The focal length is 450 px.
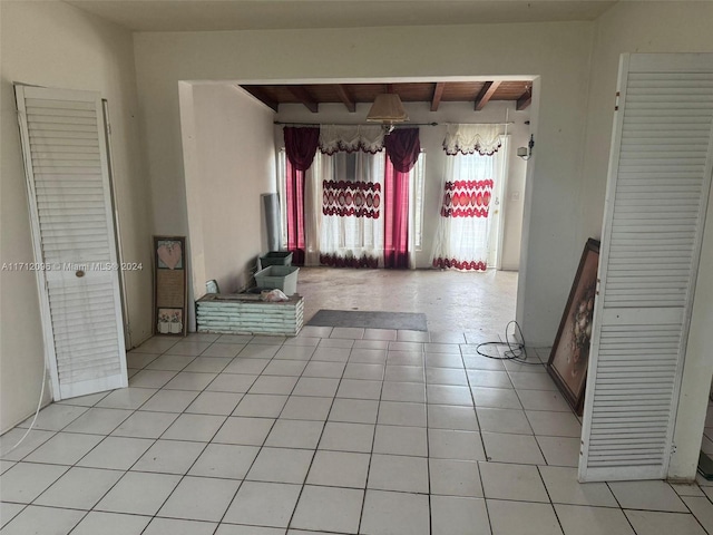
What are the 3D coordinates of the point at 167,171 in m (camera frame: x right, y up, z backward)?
(-1.60, 0.82, -3.79)

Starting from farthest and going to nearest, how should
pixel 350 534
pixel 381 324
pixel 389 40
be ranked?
pixel 381 324
pixel 389 40
pixel 350 534

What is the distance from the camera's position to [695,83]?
175 centimetres

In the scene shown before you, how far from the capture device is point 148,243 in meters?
3.86

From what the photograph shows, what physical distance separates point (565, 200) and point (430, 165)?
11.7ft

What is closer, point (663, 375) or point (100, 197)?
point (663, 375)

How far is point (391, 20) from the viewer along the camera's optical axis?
321 centimetres

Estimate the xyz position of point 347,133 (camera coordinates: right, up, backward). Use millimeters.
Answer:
(-144, 2035, -6781)

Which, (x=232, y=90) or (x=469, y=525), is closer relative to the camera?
(x=469, y=525)

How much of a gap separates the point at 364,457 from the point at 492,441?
71cm

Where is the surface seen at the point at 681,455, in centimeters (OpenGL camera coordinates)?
(149, -86, -205)

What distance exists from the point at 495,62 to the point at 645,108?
183cm

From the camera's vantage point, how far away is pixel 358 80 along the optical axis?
3561mm

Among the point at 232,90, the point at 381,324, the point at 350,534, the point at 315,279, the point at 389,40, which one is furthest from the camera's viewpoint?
the point at 315,279

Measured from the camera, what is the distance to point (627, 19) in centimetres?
277

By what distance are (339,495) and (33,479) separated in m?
1.44

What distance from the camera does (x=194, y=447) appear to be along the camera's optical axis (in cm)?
234

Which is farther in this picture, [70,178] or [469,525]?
[70,178]

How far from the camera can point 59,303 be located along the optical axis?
8.86 ft

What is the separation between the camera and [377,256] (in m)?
7.16

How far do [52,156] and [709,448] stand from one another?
397 centimetres

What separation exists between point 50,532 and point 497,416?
7.36 feet

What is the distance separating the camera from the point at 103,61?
324 centimetres
